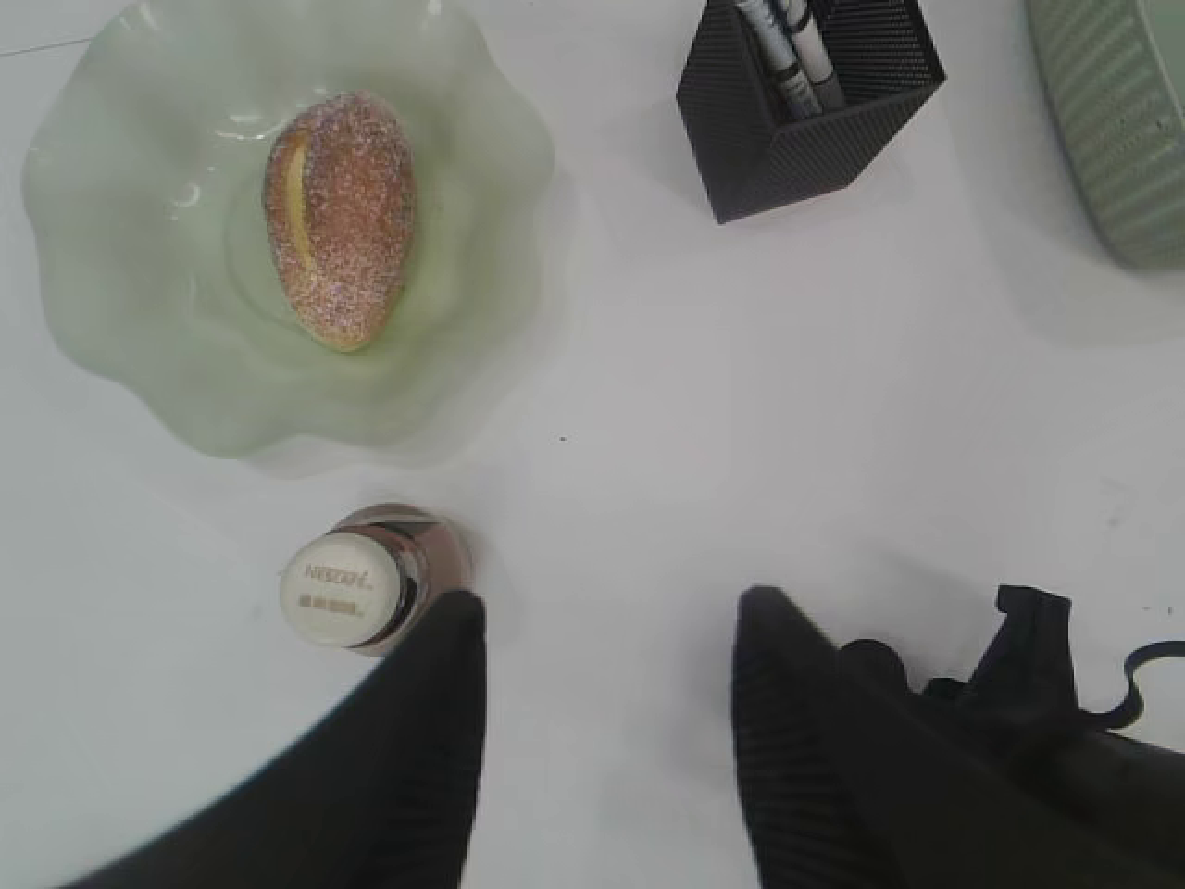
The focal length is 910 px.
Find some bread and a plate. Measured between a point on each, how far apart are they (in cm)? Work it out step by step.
Bread: at (337, 221), depth ≈ 37.6 cm
Plate: at (112, 278), depth ≈ 39.3 cm
Offset in the image plane ≈ 10.3 cm
Depth offset = 39.3 - 37.6 = 1.7 cm
Distance = sqrt(offset in the image plane^2 + depth offset^2) = sqrt(10.3^2 + 1.7^2) = 10.4 cm
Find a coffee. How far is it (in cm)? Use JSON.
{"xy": [349, 584], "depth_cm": 25.8}
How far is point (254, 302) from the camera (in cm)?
43.1
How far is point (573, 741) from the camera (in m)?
0.418
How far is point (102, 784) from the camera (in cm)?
40.3
